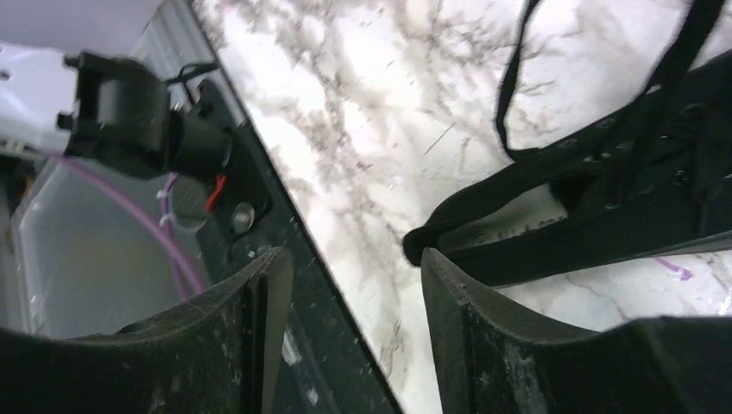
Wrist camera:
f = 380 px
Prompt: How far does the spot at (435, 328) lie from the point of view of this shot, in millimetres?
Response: 118mm, roughly.

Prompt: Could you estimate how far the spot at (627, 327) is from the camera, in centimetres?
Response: That's 3.5cm.

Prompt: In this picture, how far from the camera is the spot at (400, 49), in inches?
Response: The spot at (400, 49) sits about 12.2in away.

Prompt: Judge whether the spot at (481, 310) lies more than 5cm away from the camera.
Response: Yes.

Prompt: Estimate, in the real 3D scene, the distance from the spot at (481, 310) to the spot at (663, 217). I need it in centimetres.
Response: I get 13.9cm.

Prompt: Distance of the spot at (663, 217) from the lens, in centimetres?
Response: Looks like 16.8cm.

